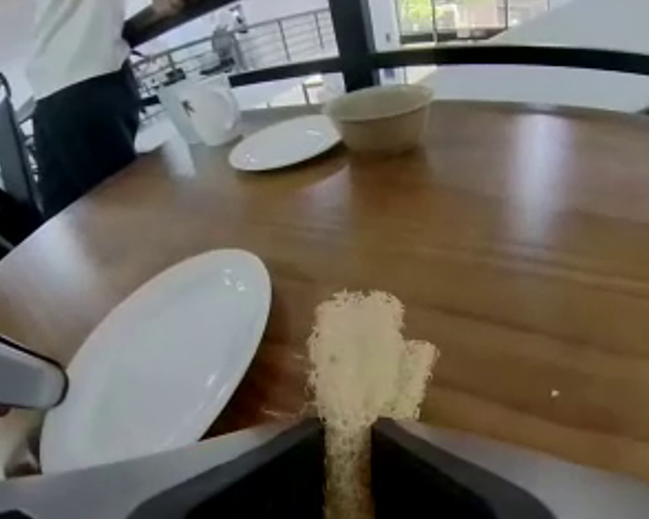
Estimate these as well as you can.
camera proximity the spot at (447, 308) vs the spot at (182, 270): spot at (447, 308)
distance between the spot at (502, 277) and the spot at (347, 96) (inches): 11
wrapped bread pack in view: 0
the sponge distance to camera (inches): 4
